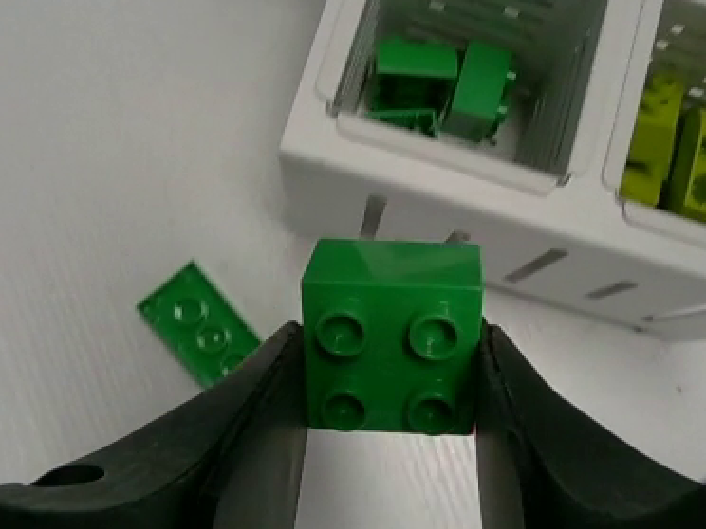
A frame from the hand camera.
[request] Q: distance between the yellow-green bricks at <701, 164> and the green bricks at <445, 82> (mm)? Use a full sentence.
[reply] As the crow flies, the yellow-green bricks at <701, 164> to the green bricks at <445, 82> is 109 mm.
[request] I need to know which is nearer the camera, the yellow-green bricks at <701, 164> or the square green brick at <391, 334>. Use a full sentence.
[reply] From the camera's viewpoint, the closer of the yellow-green bricks at <701, 164> and the square green brick at <391, 334> is the square green brick.
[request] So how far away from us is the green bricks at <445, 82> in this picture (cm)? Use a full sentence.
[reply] The green bricks at <445, 82> sits 30.1 cm from the camera.
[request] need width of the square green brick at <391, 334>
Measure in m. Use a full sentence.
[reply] The estimated width of the square green brick at <391, 334> is 0.032 m.
